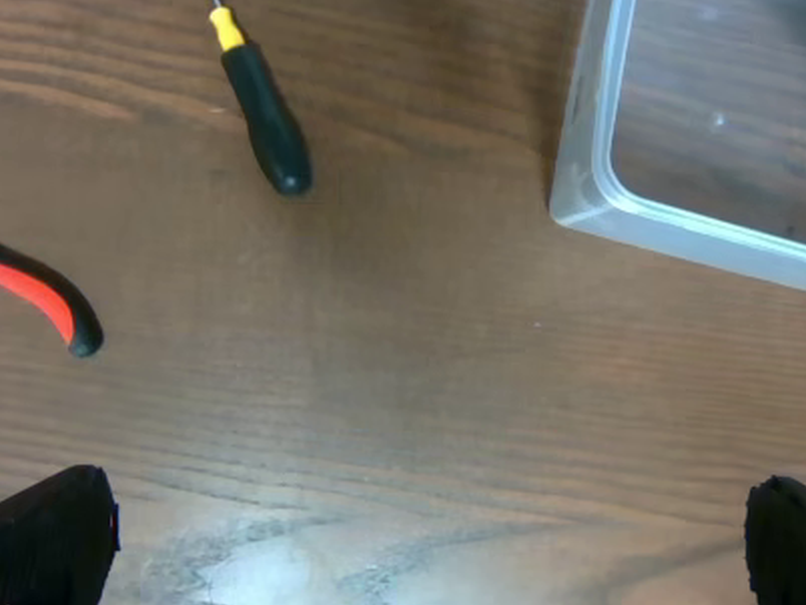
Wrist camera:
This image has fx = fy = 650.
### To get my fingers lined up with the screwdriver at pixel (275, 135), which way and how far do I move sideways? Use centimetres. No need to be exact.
left 8 centimetres

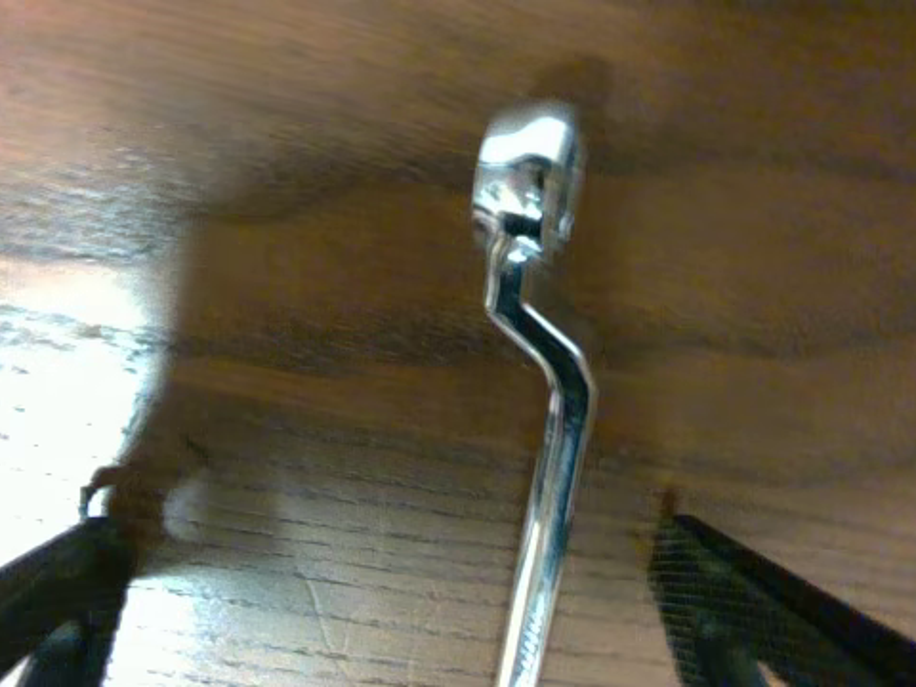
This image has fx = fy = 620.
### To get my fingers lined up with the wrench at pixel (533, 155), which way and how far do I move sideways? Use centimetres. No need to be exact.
right 2 centimetres

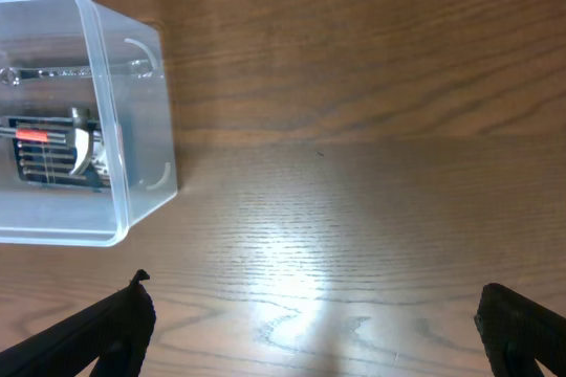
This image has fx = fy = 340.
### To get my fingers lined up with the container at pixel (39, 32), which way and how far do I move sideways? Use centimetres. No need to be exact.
left 27 centimetres

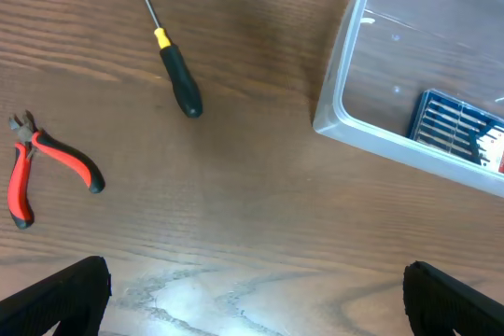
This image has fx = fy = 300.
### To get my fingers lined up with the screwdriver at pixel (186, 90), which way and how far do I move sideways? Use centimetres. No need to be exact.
left 7 centimetres

